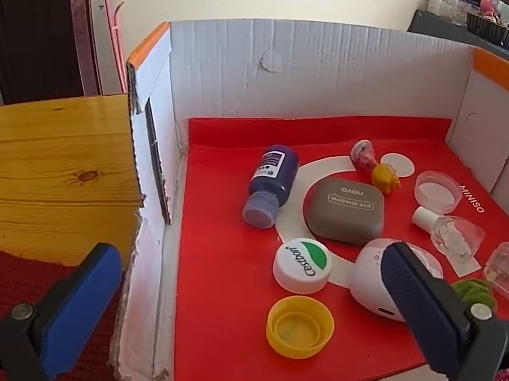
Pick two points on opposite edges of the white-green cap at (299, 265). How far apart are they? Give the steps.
Actual span ≈ 3.1 cm
Opposite edges: (273, 260), (331, 272)
Span in pixels = √((331 − 273)² + (272 − 260)²) = 59 px
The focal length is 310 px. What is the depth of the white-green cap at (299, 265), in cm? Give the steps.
Distance from the camera = focal length × actual span / span in pixels = 310 × 3.1 / 59 = 16.3 cm
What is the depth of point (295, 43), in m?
0.230
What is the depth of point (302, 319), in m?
0.134
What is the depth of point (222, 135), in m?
0.256
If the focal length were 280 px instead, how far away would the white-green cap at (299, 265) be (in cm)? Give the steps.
Distance from the camera = focal length × actual span / span in pixels = 280 × 3.1 / 59 = 14.7 cm
